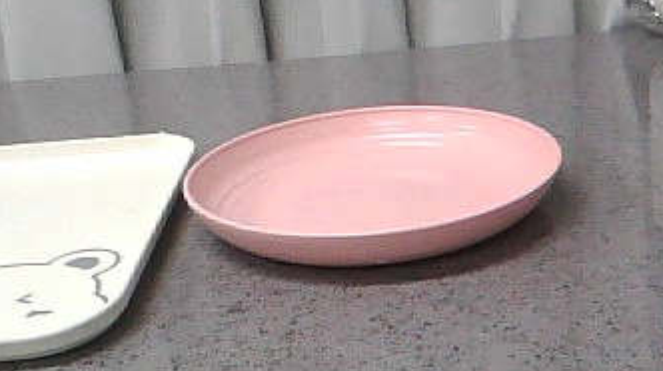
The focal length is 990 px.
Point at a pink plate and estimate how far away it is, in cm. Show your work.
Pixel: (368, 184)
Opposite edges: (186, 198), (553, 173)
Size in pixels = sqrt((553 - 186)^2 + (198 - 173)^2) = 368 px
Actual size: about 18.8 cm
Depth = focal length * actual size / size in pixels = 990 * 18.8 / 368 = 50.6 cm
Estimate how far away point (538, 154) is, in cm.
53.2
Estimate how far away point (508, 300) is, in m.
0.427
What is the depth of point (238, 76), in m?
0.856
